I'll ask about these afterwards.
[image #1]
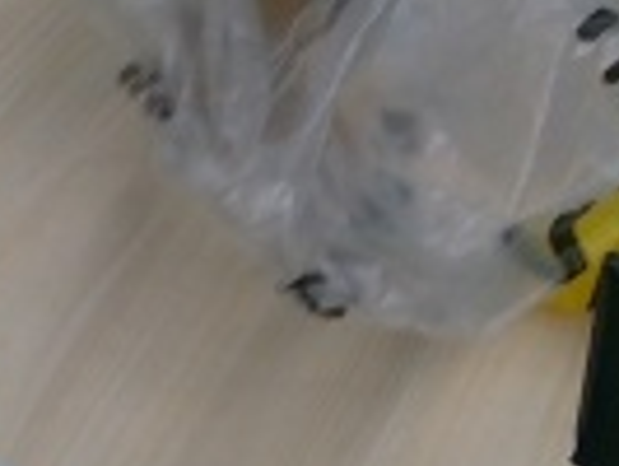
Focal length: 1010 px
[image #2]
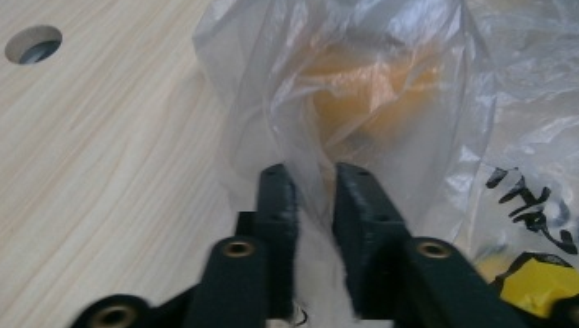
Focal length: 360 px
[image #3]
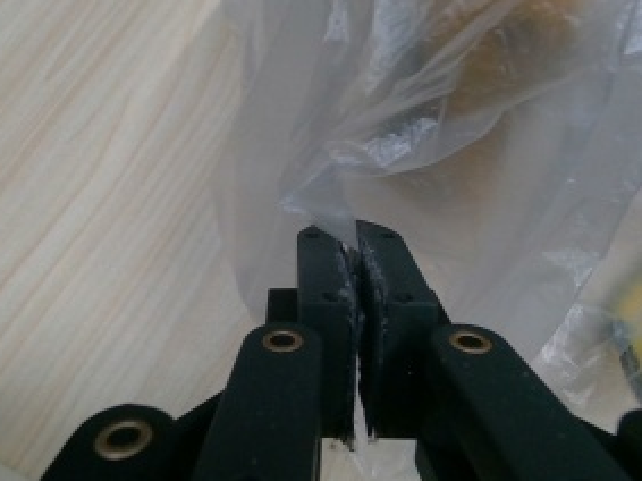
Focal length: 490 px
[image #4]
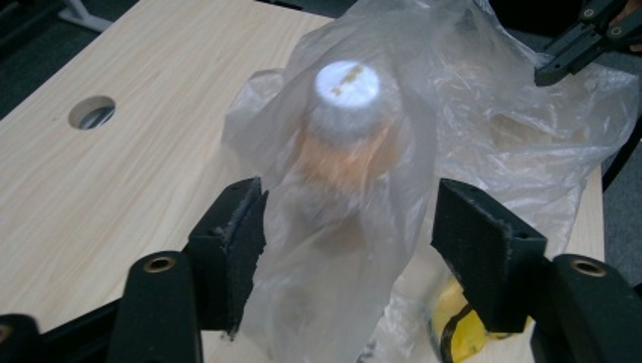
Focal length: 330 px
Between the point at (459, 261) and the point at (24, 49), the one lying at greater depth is the point at (24, 49).
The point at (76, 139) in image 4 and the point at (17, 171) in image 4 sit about 58 mm from each other.
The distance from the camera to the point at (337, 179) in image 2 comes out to 108 mm.
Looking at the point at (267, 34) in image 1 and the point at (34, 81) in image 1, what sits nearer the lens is the point at (267, 34) in image 1.
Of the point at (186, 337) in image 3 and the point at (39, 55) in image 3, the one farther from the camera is the point at (39, 55) in image 3.
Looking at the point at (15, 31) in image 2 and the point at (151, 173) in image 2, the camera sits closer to the point at (151, 173) in image 2.
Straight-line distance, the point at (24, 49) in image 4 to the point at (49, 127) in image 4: 1617 mm.
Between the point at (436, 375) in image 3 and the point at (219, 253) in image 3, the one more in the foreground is the point at (436, 375) in image 3.
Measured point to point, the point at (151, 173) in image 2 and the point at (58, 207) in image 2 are 66 mm apart.
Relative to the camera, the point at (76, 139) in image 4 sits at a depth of 341 mm.
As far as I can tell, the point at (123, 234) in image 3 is 220 mm from the camera.
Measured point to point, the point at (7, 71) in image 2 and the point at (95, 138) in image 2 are 119 mm apart.
